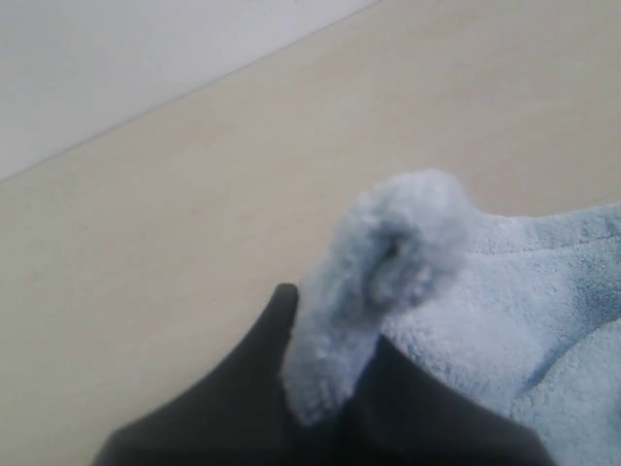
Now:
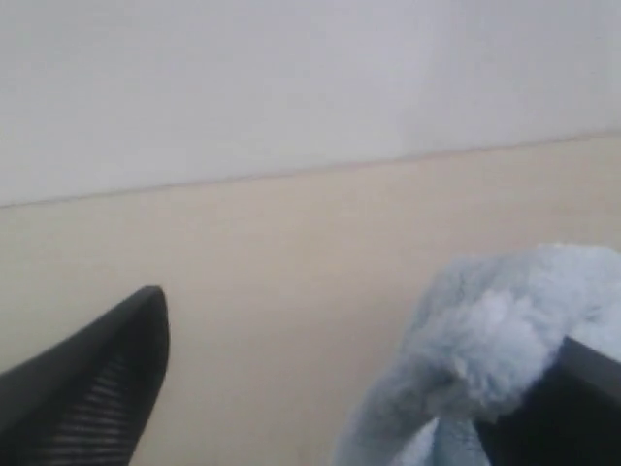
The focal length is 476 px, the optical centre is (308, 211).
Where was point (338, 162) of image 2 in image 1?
[206, 75]
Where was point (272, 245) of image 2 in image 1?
[176, 133]
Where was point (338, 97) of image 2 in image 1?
[182, 23]
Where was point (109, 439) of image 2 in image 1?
on the gripper
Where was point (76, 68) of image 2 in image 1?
[26, 43]
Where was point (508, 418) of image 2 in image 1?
on the gripper
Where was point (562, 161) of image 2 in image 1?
[332, 33]
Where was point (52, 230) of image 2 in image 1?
[38, 178]
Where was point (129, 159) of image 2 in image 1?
[75, 108]
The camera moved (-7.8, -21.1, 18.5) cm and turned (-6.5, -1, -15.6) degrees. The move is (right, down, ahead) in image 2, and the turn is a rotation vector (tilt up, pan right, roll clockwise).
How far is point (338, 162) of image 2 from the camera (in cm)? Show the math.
Same point in image 1: (206, 75)
Lens distortion: small
Corrected for the turn = (206, 75) rotated by (6.5, 1, 15.6) degrees = (260, -7)
Disparity in y = -7 - 162 = -169 px
Pixels from centre = -7 - 211 = -218 px
Depth = (focal length × move down - pixels from centre × move ahead) / disparity = (476 × (-21.1) - (-218) × 18.5) / (-169) = (-10043.6 - (-4033)) / (-169) = -6010.6 / (-169) = 35.6 cm
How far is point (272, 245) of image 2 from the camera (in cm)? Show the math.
Same point in image 1: (176, 133)
Lens distortion: small
Corrected for the turn = (176, 133) rotated by (6.5, 1, 15.6) degrees = (215, 45)
Disparity in y = 45 - 245 = -200 px
Pixels from centre = 45 - 211 = -166 px
Depth = (focal length × move down - pixels from centre × move ahead) / disparity = (476 × (-21.1) - (-166) × 18.5) / (-200) = (-10043.6 - (-3071)) / (-200) = -6972.6 / (-200) = 34.9 cm
